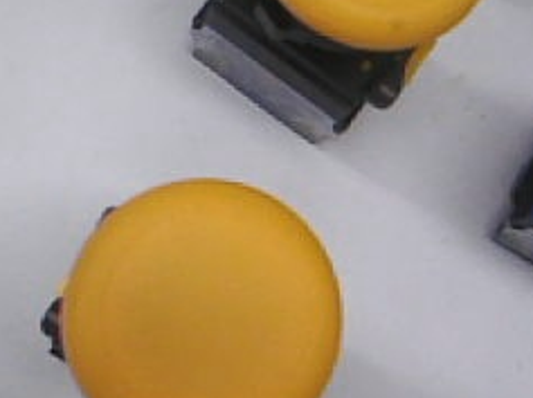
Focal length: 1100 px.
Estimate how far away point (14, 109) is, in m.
0.222
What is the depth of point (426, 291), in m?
0.234
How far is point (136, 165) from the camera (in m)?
0.225
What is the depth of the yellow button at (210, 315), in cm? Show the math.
Actual size ≈ 3.8 cm
Opposite edges: (80, 381), (327, 257)
Apparent size = √((327 - 80)² + (381 - 257)²) = 276 px
Distance = focal length × actual size / apparent size = 1100 × 3.8 / 276 = 15.1 cm
